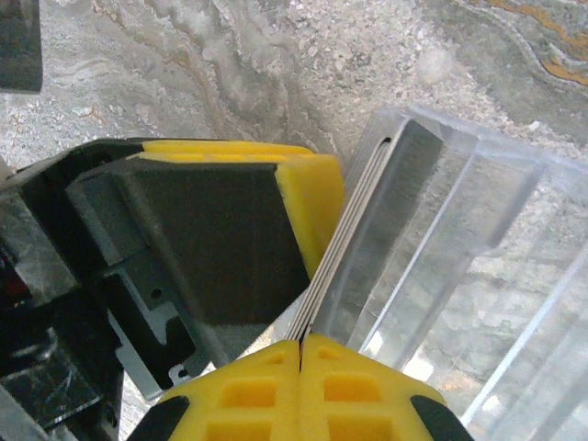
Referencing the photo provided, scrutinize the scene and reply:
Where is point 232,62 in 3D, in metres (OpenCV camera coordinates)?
(-0.028, -0.071, 0.159)

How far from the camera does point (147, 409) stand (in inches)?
7.96

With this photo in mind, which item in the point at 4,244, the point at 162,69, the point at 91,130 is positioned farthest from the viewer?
the point at 91,130

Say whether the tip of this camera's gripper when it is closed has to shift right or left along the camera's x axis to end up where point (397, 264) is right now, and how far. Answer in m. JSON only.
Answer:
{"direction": "right", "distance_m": 0.039}

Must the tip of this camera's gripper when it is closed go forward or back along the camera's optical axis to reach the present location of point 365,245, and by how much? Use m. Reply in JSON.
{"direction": "forward", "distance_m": 0.048}

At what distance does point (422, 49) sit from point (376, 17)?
0.85 inches

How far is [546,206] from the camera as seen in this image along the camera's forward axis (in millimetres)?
121

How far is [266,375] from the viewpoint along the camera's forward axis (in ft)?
0.235

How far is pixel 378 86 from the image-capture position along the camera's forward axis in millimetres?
137

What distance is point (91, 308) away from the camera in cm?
8.1

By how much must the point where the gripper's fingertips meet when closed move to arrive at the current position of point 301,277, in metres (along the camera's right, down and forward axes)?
(0.001, -0.019, 0.008)

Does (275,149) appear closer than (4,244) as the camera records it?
No

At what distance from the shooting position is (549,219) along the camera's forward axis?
0.395ft

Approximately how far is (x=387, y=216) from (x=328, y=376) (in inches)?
3.13

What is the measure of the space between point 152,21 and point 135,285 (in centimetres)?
14.5

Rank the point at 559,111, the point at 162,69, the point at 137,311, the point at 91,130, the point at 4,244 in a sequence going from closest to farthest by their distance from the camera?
the point at 4,244 < the point at 137,311 < the point at 559,111 < the point at 162,69 < the point at 91,130

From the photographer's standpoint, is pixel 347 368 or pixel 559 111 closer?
pixel 347 368

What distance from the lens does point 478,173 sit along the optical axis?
127mm

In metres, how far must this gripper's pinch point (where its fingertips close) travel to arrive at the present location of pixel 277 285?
0.019

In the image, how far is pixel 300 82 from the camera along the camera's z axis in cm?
14.8

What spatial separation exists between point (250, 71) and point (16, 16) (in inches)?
3.29

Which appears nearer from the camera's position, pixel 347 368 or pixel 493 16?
pixel 347 368

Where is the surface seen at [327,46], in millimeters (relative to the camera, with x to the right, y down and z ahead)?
(13, -70, 143)

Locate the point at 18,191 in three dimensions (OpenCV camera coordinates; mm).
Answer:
(-53, -6, 68)

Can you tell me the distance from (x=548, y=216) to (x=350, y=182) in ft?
0.226

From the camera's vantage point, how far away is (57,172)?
0.090 m
